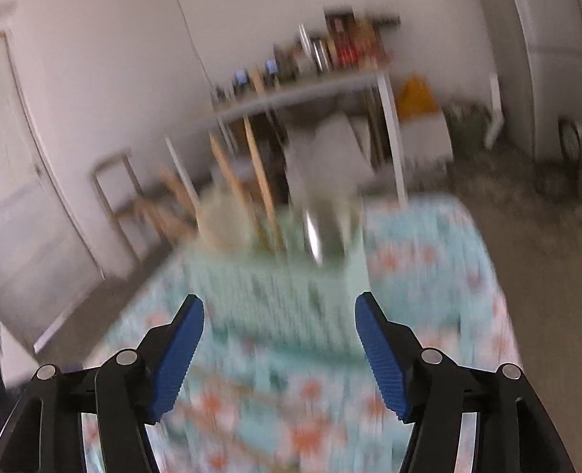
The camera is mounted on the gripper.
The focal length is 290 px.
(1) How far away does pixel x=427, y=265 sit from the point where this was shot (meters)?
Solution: From the viewpoint of this photo, pixel x=427, y=265 is 0.353 metres away.
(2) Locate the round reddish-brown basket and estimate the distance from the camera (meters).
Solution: I'd need a view that shows the round reddish-brown basket, and this one doesn't.
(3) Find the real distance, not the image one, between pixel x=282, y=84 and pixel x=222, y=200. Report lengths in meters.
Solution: Straight-line distance, pixel x=282, y=84 to pixel x=222, y=200: 1.293 metres.
